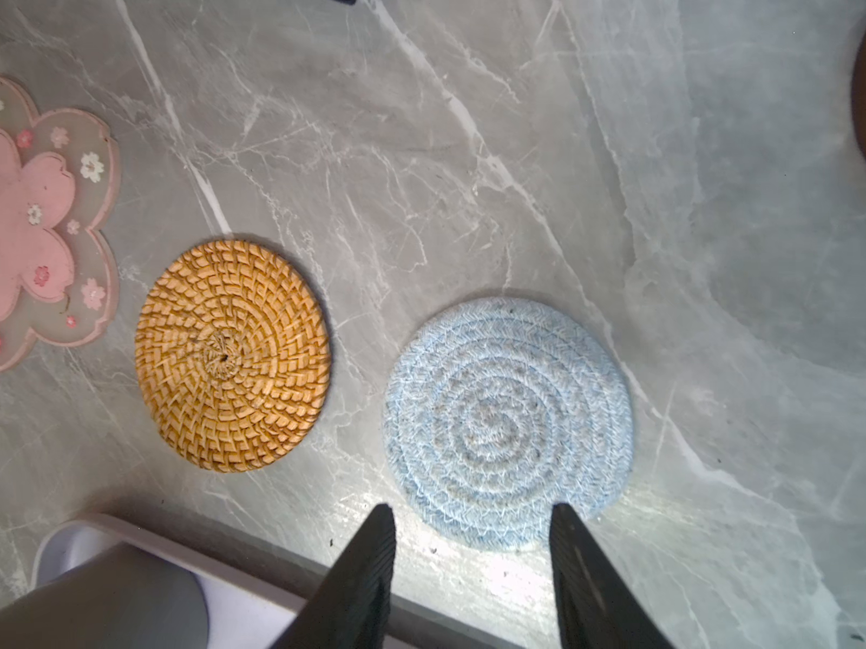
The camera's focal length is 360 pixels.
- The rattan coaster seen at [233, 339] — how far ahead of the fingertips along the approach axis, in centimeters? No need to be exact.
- approx. 9cm
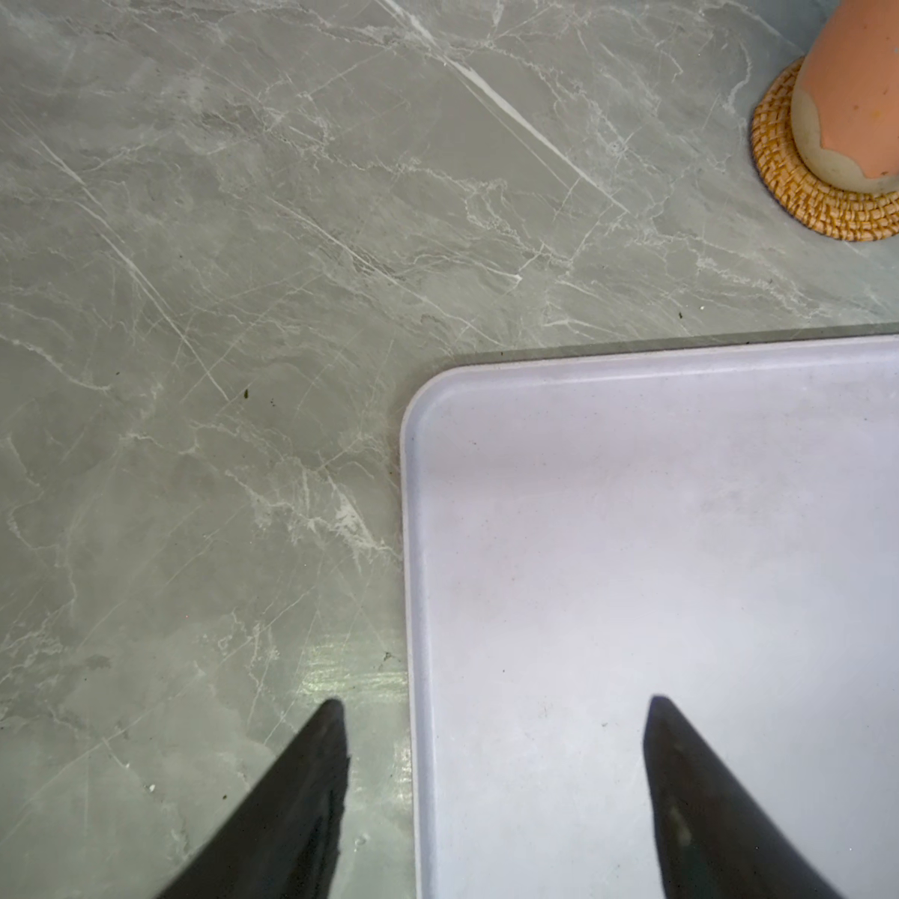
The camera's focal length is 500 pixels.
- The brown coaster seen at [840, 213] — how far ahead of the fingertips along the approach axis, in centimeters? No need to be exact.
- approx. 23cm
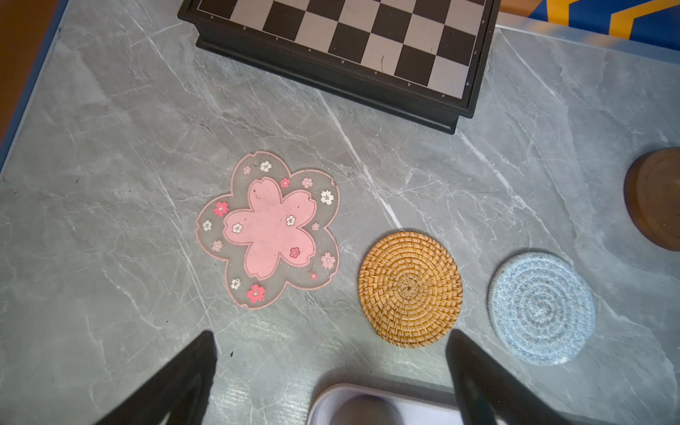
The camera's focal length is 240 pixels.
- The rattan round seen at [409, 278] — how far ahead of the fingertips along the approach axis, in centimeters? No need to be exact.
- approx. 13cm
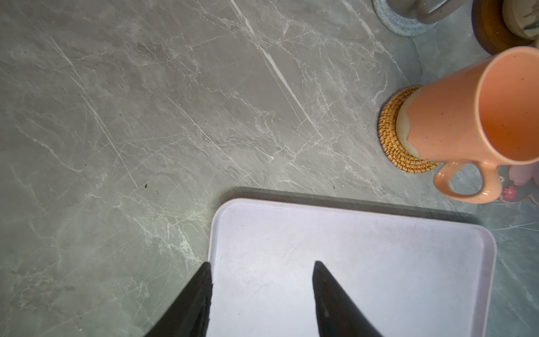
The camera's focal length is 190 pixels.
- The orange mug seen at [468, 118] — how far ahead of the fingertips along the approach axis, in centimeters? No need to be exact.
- approx. 9cm
